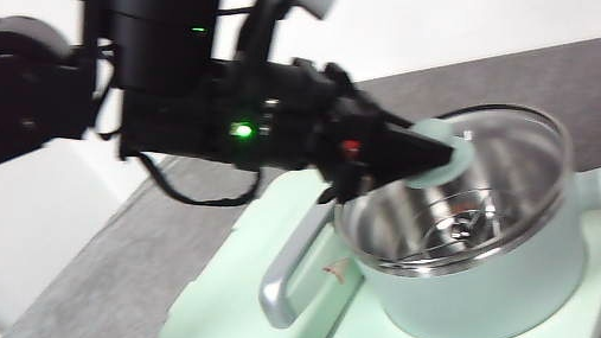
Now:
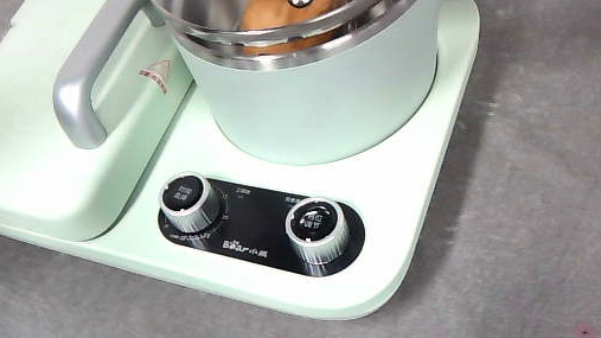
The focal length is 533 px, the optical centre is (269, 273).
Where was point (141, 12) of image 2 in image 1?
[328, 224]
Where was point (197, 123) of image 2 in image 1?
[366, 307]
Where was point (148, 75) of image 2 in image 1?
[329, 271]
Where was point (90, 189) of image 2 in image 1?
out of view
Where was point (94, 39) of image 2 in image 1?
[290, 249]
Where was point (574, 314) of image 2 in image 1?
out of view
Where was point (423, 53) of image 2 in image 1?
[563, 256]
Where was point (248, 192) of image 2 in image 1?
out of view
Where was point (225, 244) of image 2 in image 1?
out of view
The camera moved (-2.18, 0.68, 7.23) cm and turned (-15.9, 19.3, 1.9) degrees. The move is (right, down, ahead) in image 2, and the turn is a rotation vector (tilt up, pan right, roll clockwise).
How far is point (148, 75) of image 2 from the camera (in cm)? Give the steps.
Match in image 1: (329, 271)
Lens distortion: small
Without the rotation = (329, 271) rotated by (15.9, -19.3, -1.9) degrees = (142, 117)
Shift in y = 117 − 75 = 42 px
Pixels from centre = 117 − 273 = -156 px
Depth = (focal length × move down − pixels from centre × move ahead) / shift = (533 × 0.68 − (-156) × 7.23) / 42 = (362.44 − (-1127.88)) / 42 = 1490.32 / 42 = 35.5 cm
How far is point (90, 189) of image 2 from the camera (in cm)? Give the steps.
Match in image 1: out of view, so can't triangulate
Depth ≈ 33.7 cm
